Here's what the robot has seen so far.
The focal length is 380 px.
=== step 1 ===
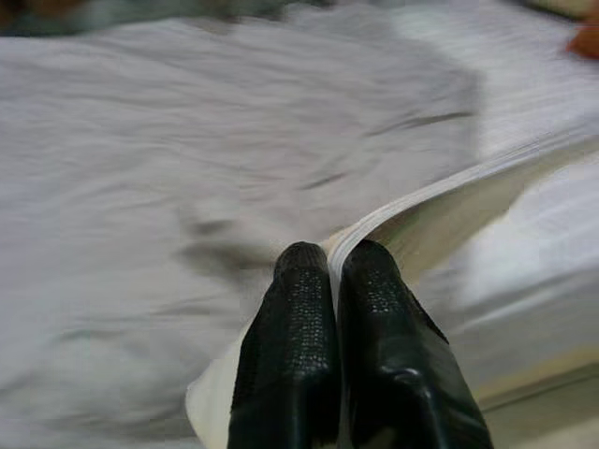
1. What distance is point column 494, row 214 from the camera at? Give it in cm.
12cm
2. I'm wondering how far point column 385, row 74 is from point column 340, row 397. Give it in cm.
80cm
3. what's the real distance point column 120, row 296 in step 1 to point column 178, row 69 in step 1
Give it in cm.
59cm
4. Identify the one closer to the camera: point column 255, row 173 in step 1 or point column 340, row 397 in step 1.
point column 340, row 397 in step 1
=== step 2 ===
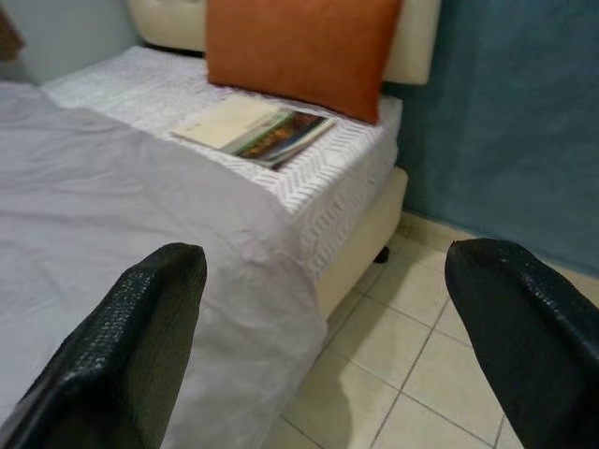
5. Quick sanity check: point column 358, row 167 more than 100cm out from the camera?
no
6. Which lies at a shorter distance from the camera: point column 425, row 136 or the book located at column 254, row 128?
the book located at column 254, row 128
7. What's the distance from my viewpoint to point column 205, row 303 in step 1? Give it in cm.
38cm
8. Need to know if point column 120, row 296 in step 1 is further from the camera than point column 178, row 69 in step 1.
no
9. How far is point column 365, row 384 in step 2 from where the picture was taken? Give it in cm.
84cm
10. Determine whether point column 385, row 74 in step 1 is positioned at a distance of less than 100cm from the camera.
yes
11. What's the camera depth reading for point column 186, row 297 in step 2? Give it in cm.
9cm
